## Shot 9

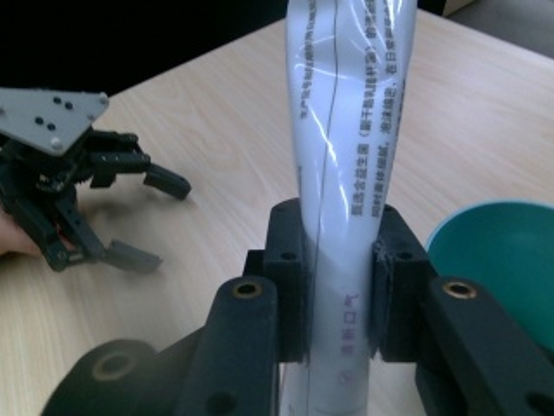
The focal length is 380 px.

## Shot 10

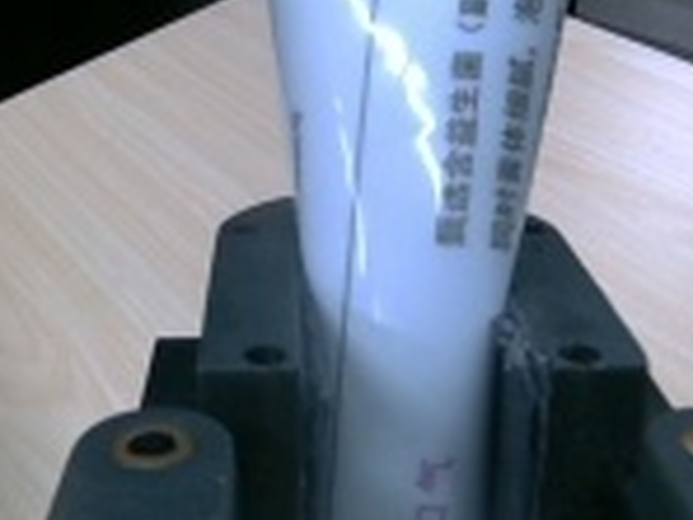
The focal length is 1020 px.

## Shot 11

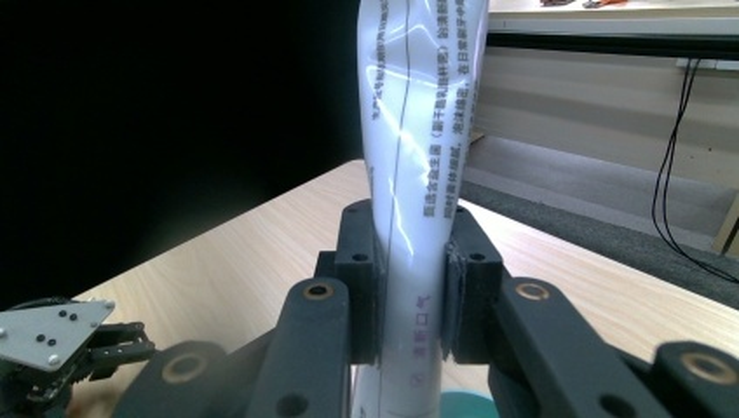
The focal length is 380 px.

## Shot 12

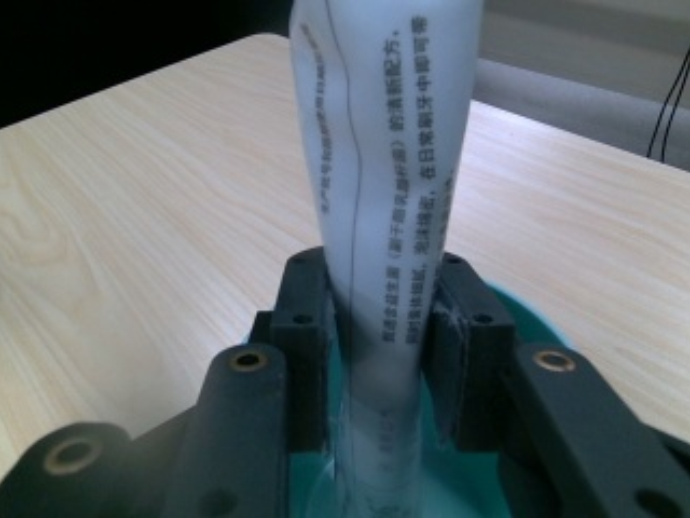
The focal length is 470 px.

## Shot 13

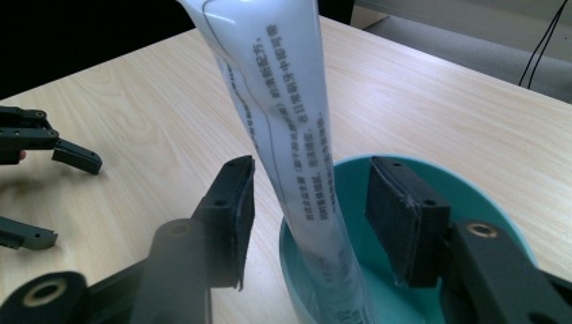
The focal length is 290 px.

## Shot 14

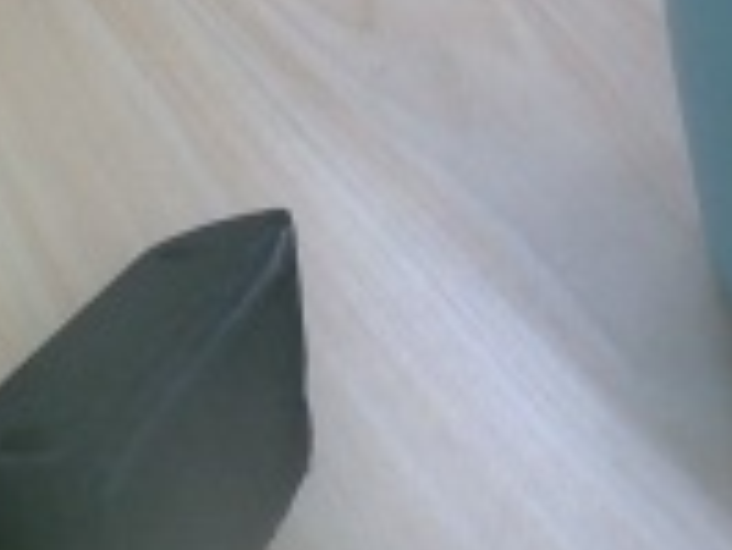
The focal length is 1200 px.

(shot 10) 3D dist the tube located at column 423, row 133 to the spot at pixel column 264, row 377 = 22 millimetres
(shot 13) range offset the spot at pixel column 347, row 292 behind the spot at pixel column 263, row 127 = 44 millimetres
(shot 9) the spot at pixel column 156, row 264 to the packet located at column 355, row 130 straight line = 253 millimetres
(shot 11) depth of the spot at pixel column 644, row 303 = 360 millimetres
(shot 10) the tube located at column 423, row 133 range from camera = 79 millimetres
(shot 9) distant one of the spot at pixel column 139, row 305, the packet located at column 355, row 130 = The spot at pixel column 139, row 305
